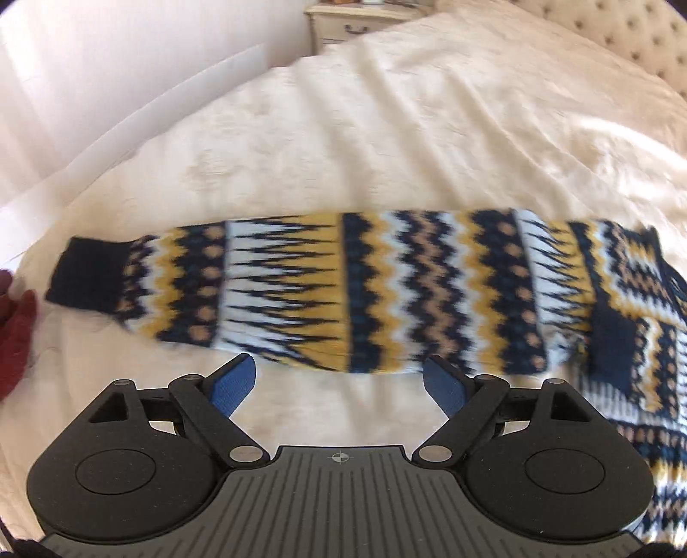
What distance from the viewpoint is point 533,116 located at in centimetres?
39.1

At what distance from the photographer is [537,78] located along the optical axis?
19.62 inches

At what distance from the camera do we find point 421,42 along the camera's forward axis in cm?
51.5

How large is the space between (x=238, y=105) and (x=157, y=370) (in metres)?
0.29

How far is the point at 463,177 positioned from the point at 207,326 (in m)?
0.28

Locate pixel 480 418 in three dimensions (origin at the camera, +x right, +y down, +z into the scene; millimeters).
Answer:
(36, 34, 73)

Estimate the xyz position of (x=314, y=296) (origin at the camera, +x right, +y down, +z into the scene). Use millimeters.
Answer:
(-18, 7, 221)

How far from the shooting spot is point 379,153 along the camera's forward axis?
295 mm

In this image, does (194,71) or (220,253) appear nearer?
(220,253)

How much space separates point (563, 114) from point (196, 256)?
61.1 centimetres

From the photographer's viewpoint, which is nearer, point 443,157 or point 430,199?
point 430,199

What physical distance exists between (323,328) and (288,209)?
0.10 m

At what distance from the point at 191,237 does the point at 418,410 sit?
0.21m

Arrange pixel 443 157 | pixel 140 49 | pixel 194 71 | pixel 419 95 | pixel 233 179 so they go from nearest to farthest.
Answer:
pixel 233 179
pixel 443 157
pixel 419 95
pixel 140 49
pixel 194 71

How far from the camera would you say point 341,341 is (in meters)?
0.21

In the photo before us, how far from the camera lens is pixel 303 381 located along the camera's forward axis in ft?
0.67

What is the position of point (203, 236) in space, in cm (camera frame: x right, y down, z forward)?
(-10.5, -3.9, 23.1)

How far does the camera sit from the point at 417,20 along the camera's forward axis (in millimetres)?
621

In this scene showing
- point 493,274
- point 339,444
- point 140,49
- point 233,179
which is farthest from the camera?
point 140,49

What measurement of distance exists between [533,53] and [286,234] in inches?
35.80

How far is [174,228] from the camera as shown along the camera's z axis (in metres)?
0.23

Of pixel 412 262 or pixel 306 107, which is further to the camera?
pixel 306 107

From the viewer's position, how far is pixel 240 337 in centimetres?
20.4
